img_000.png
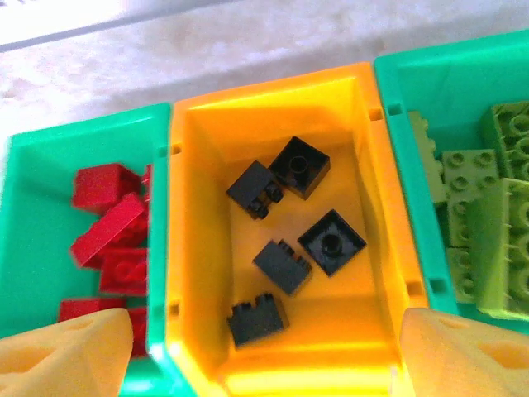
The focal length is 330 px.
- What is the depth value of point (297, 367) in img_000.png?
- 6.9 inches
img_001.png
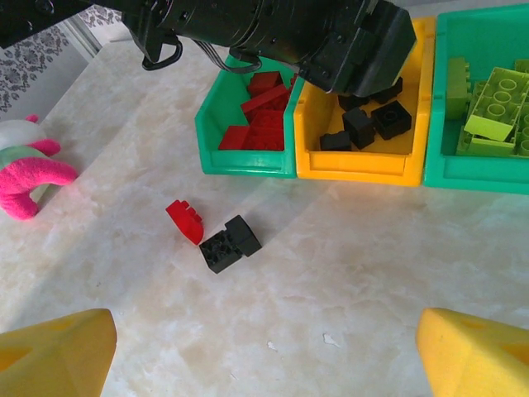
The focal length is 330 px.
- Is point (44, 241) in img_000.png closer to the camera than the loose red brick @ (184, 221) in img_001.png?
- yes
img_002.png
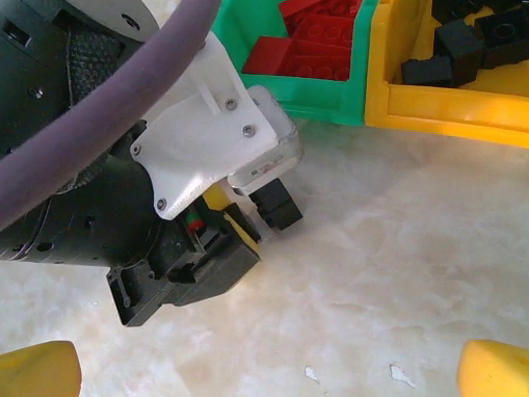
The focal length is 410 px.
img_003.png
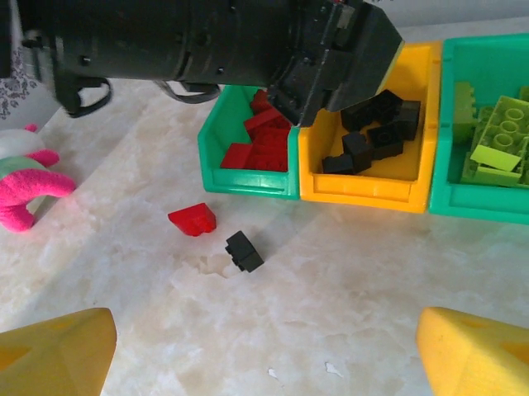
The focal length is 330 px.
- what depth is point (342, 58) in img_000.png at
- 10.8 inches
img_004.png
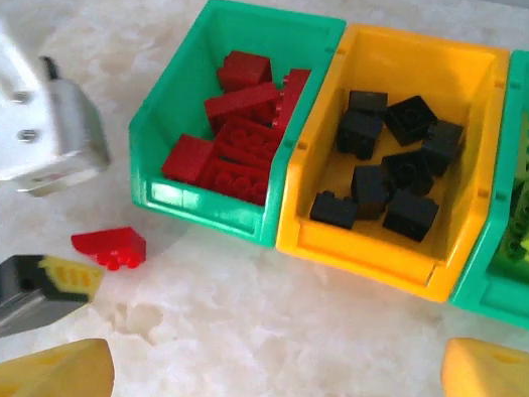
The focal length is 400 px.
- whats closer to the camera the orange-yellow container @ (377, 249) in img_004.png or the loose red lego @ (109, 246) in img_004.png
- the orange-yellow container
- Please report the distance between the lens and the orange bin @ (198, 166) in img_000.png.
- 8.0 inches
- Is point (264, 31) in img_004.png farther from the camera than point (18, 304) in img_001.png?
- no
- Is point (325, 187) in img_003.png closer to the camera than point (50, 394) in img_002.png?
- no
